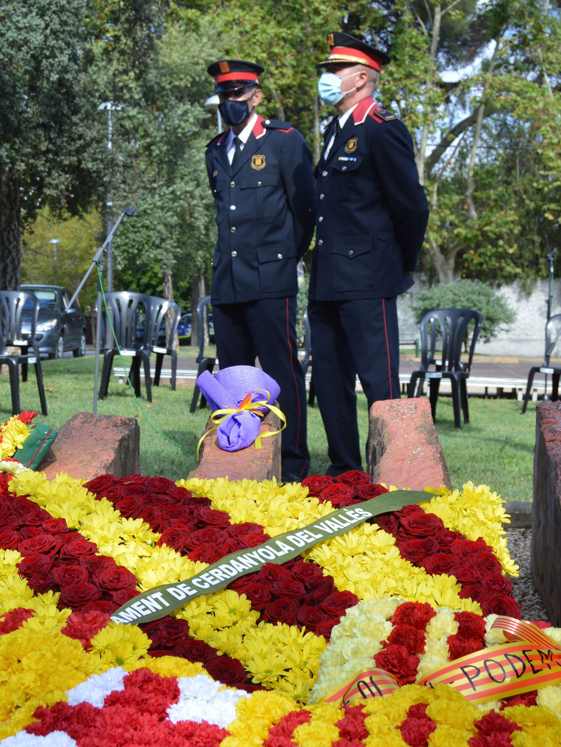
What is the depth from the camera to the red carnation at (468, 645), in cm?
152.1
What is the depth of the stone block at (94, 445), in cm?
300.4
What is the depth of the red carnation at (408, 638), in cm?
158.0
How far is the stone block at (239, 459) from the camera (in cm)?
306.2
